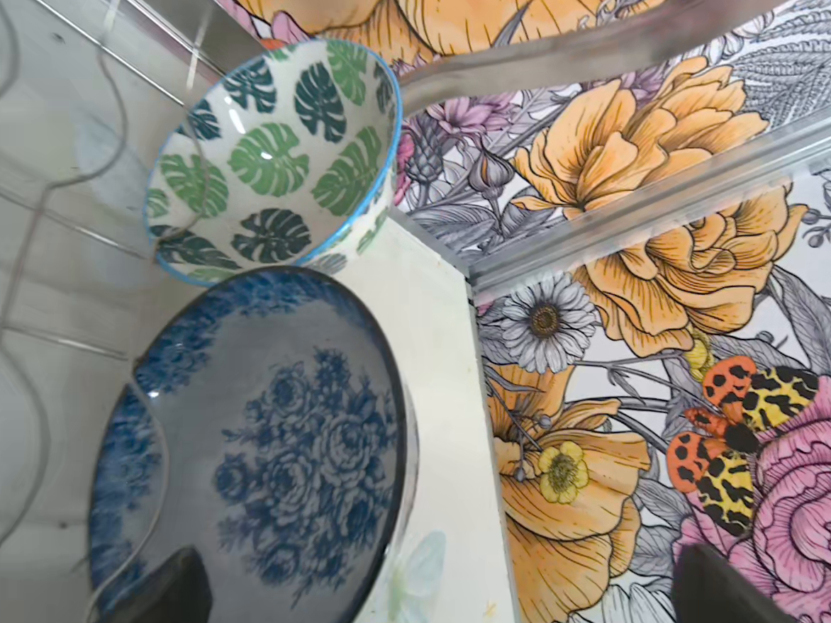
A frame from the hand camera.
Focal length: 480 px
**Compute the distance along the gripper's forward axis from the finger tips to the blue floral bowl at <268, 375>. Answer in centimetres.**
9.9 centimetres from the fingertips.

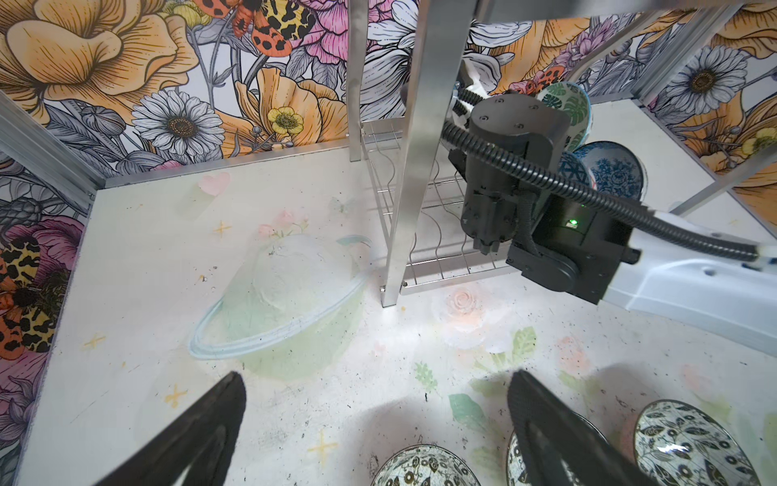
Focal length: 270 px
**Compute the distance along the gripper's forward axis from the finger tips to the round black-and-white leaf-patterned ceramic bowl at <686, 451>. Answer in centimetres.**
10.4 centimetres from the fingertips.

